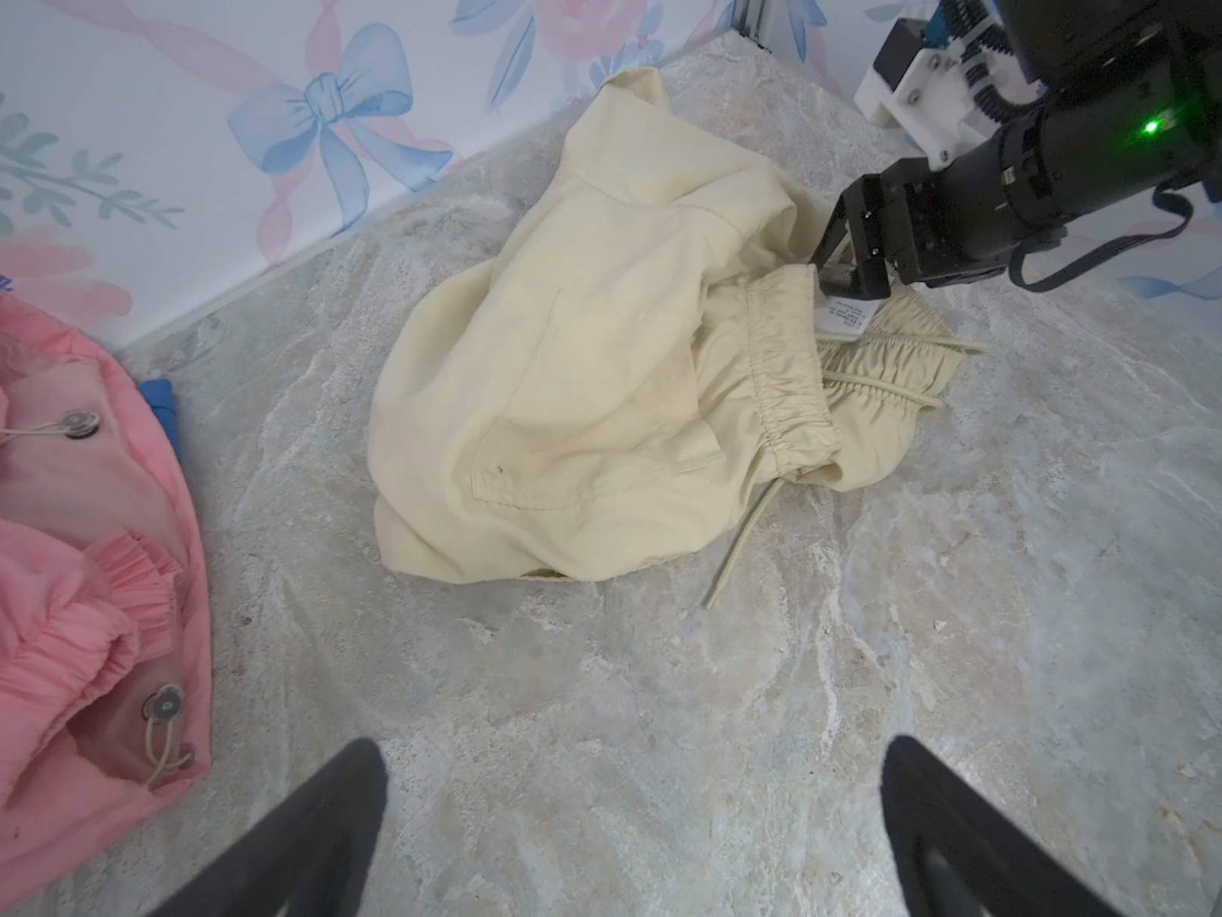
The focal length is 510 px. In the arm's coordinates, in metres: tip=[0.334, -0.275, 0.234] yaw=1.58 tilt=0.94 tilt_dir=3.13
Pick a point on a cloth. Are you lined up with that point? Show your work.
Cloth: pixel (602, 390)
Spot straight below the gripper: (619, 754)
Error right in the image ≈ -0.011 m
Error up in the image ≈ 0.177 m
Image right, in the arm's axes = (cos(yaw), sin(yaw)) = (cos(1.58), sin(1.58)) = (-0.009, 1.000)
Image up, in the arm's axes = (-sin(yaw), cos(yaw)) = (-1.000, -0.009)
Move = error right · image right + error up · image up = -0.011 · (-0.009, 1.000) + 0.177 · (-1.000, -0.009) = (-0.177, -0.013) m
New position = tip + move = (0.334, -0.275) + (-0.177, -0.013) = (0.157, -0.288) m
Distance to move = √((-0.177)² + (-0.013)²) = 0.177 m
Lined up (within 0.02 m)? 0.177 ≥ 0.02, so no
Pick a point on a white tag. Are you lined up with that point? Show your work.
White tag: pixel (841, 316)
Spot straight below the gripper: (619, 754)
Error right in the image ≈ 0.164 m
Error up in the image ≈ 0.269 m
Image right, in the arm's axes = (cos(yaw), sin(yaw)) = (cos(1.58), sin(1.58)) = (-0.009, 1.000)
Image up, in the arm's axes = (-sin(yaw), cos(yaw)) = (-1.000, -0.009)
Move = error right · image right + error up · image up = 0.164 · (-0.009, 1.000) + 0.269 · (-1.000, -0.009) = (-0.270, 0.162) m
New position = tip + move = (0.334, -0.275) + (-0.270, 0.162) = (0.064, -0.113) m
Distance to move = √((-0.270)² + 0.162²) = 0.315 m
Lined up (within 0.02 m)? 0.315 ≥ 0.02, so no
